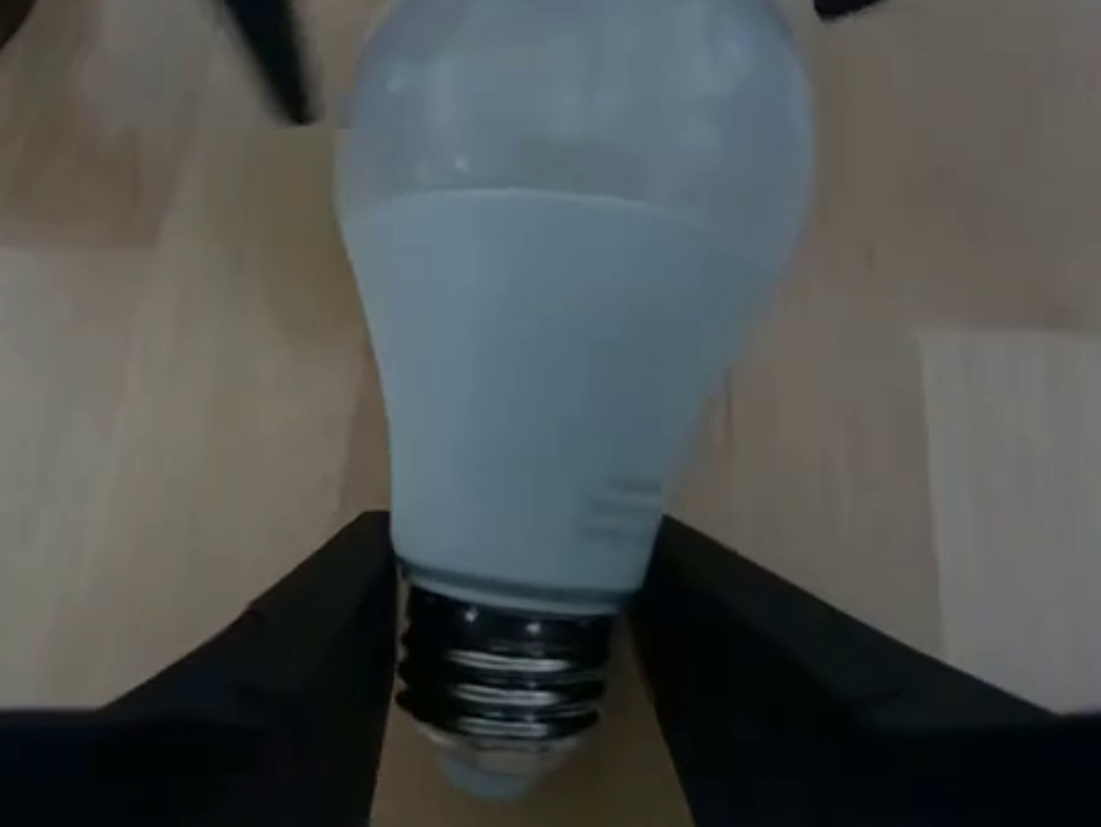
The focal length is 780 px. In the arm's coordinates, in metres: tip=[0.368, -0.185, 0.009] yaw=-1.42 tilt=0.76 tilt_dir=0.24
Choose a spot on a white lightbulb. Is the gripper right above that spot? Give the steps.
White lightbulb: at (564, 288)
Where the gripper would land: (509, 547)
Offset right in the image ≈ 0.007 m
Offset up in the image ≈ 0.017 m
Image right, in the arm's axes = (cos(yaw), sin(yaw)) = (cos(-1.42), sin(-1.42)) = (0.150, -0.989)
Image up, in the arm's axes = (-sin(yaw), cos(yaw)) = (0.989, 0.150)
Move = offset right × image right + offset up × image up = 0.007 × (0.150, -0.989) + 0.017 × (0.989, 0.150) = (0.018, -0.004) m
Goal = tip + move = (0.368, -0.185) + (0.018, -0.004) = (0.386, -0.189) m
Distance to move = √(0.018² + (-0.004)²) = 0.018 m
Lined up (within 0.02 m)? 0.018 < 0.02, so yes
